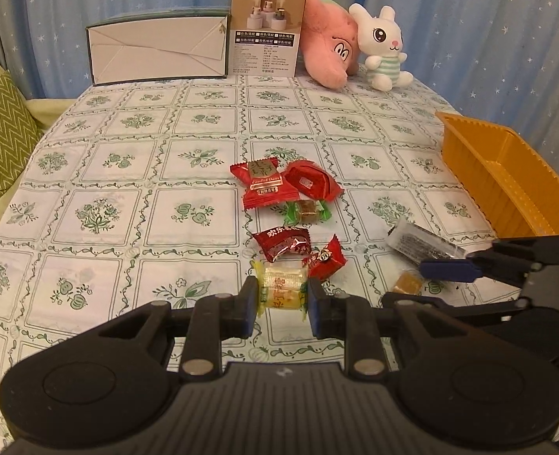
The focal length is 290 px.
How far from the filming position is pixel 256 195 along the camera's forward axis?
0.258 m

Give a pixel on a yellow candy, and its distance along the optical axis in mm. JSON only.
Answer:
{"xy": [281, 290], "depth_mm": 146}

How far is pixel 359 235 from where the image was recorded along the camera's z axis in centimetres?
26.8

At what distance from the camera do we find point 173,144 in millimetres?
328

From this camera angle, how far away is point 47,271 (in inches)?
7.71

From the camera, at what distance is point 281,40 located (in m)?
0.463

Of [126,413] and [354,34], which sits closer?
[126,413]

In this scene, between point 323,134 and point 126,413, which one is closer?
point 126,413

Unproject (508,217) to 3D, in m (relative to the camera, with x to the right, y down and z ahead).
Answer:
(0.260, -0.008, 0.258)

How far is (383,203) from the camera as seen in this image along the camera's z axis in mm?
302

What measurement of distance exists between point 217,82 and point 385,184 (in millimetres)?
346

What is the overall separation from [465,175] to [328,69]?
0.301m

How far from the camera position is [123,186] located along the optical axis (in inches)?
10.86

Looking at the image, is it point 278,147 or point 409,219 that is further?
point 278,147

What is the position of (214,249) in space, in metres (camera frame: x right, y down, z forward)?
(-0.054, 0.018, 0.241)

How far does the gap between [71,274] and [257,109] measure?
33.1cm

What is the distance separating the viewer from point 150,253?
0.228 m

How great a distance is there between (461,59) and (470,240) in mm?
737

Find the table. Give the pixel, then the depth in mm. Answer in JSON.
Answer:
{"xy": [95, 168], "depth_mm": 288}
